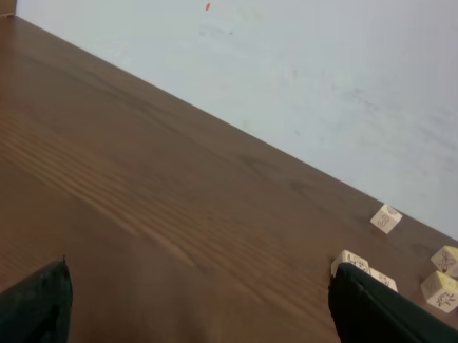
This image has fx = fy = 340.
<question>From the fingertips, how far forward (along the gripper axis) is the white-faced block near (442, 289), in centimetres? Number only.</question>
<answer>22.5</answer>
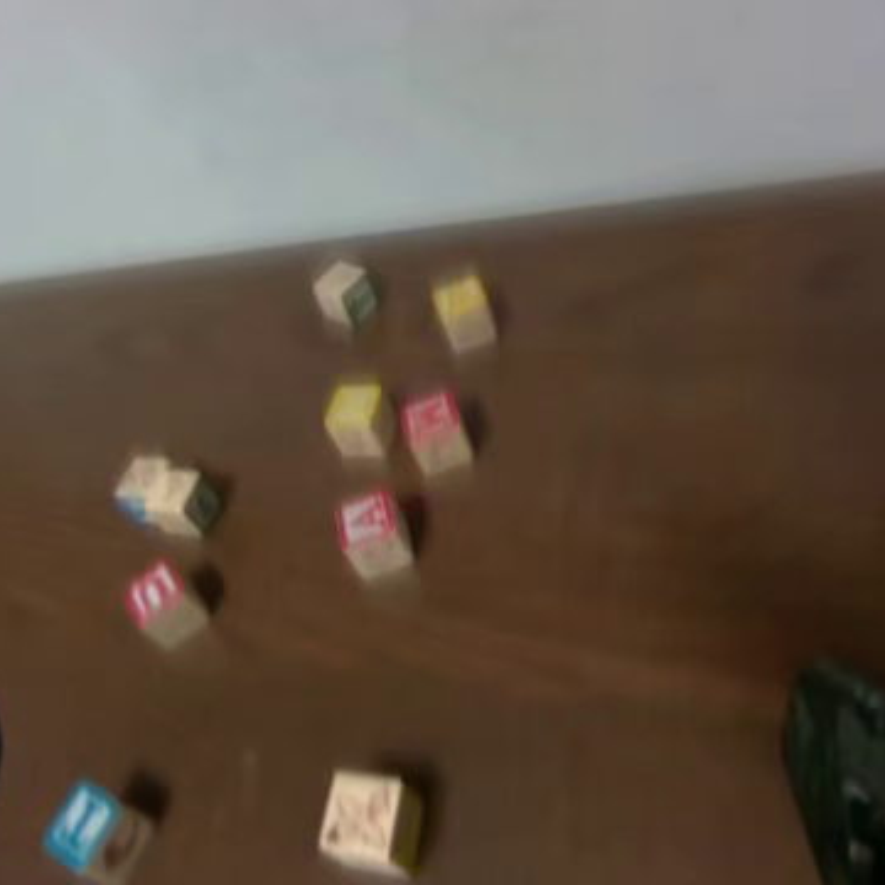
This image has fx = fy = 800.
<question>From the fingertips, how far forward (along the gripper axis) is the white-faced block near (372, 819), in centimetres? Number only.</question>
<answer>14.9</answer>
